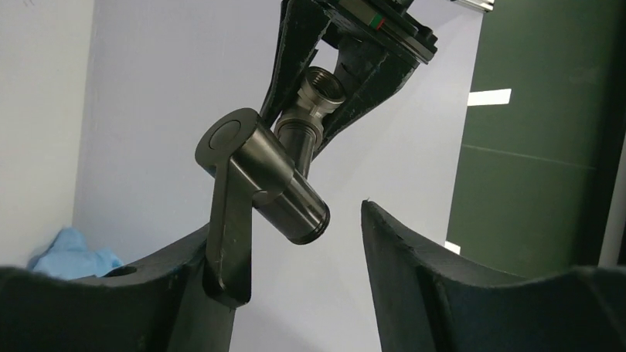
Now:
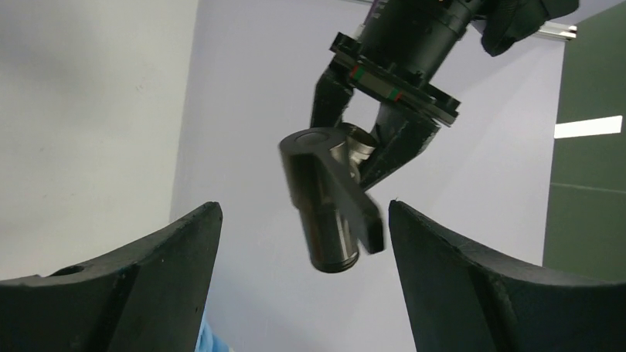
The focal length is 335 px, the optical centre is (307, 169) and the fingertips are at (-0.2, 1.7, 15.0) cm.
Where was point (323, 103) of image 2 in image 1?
[297, 27]
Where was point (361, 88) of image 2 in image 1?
[341, 11]
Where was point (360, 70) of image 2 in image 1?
out of view
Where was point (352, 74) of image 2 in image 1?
out of view
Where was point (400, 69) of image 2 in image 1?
out of view
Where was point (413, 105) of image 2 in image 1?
[393, 36]
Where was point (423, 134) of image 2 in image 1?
[403, 69]
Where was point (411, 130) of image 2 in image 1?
[391, 64]
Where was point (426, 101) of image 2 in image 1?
[407, 32]
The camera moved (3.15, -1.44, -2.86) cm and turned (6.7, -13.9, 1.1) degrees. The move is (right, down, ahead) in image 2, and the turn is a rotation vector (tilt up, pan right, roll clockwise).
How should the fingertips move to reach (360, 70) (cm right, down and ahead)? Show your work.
Same point in image 1: out of view, so can't triangulate
Estimated depth ≈ 18.6 cm
Right of the camera = (x - centre x) × depth / focal length = (360 - 307) × 18.6 / 335 = 2.9 cm
Down from the camera = (y - centre y) × depth / focal length = (70 - 169) × 18.6 / 335 = -5.5 cm
From the fingertips = (right, down, depth) - fingertips = (2.9, -5.5, 18.6) - (-0.2, 1.7, 15.0) = (3.1, -7.2, 3.6) cm
Between the fingers? no
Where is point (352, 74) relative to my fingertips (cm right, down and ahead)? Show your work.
Same point in image 1: out of view, so can't triangulate
Estimated depth ≈ 18.6 cm
Right of the camera = (x - centre x) × depth / focal length = (352 - 307) × 18.6 / 335 = 2.5 cm
Down from the camera = (y - centre y) × depth / focal length = (74 - 169) × 18.6 / 335 = -5.3 cm
From the fingertips = (right, down, depth) - fingertips = (2.5, -5.3, 18.6) - (-0.2, 1.7, 15.0) = (2.7, -7.0, 3.6) cm
Between the fingers? no
